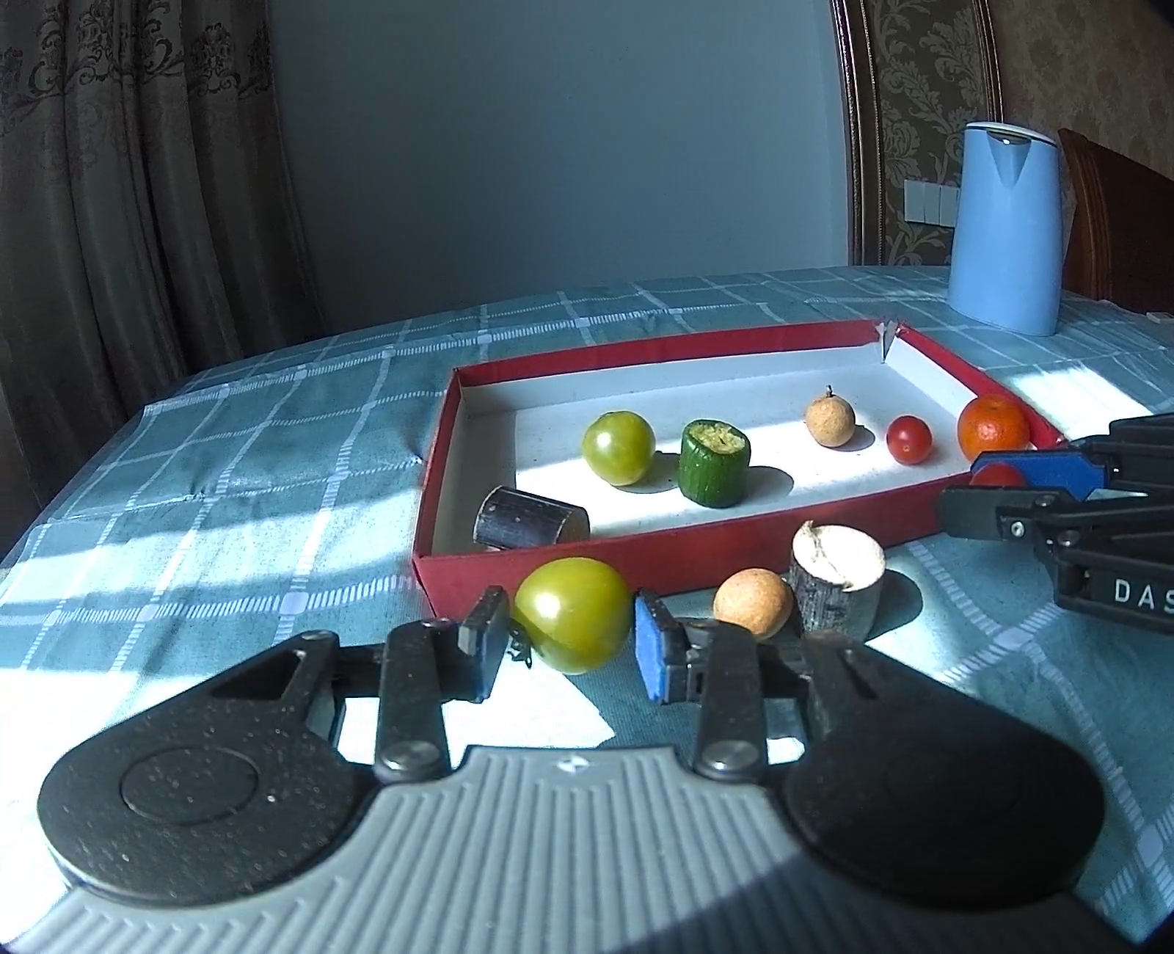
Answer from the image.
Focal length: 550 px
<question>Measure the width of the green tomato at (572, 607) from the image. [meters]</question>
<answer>About 0.030 m</answer>
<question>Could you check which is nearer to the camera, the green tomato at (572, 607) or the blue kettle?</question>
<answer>The green tomato</answer>
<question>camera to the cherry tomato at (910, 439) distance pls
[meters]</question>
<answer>About 0.242 m</answer>
